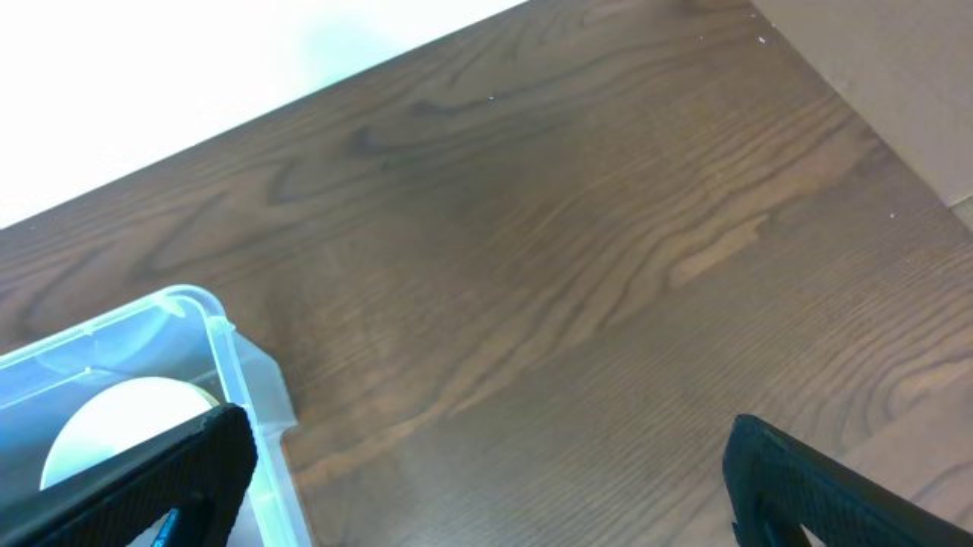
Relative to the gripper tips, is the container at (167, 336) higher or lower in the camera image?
higher
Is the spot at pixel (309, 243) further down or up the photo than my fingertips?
up
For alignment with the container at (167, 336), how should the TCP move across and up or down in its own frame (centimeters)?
21.0cm left; 10.3cm down
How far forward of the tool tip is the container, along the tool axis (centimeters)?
around 20.4cm
